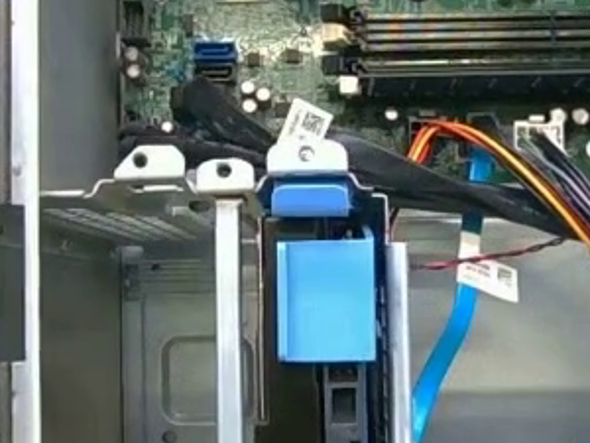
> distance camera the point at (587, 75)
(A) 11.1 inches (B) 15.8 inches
A
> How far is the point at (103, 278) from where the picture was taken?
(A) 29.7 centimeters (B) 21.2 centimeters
A
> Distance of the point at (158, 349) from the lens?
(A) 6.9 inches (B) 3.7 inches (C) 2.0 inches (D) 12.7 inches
D
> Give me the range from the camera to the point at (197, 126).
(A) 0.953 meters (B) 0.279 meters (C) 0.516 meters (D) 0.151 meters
B
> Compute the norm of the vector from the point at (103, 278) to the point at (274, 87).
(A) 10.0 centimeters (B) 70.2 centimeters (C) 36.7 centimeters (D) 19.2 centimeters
A
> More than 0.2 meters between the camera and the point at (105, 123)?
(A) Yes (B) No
A
